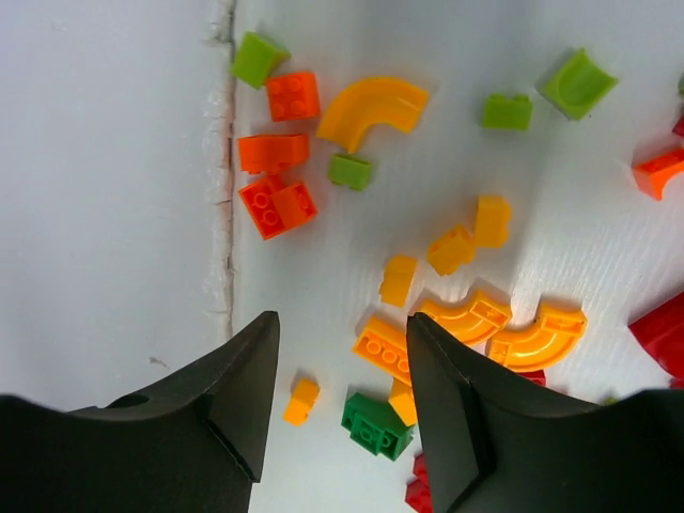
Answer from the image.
**Question:** Can you work out the 3D position of the yellow arch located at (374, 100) relative to the camera? Please use x forward, y left, z up and give the numbers in centimetres.
**Answer:** (15.4, -0.9, 5.9)

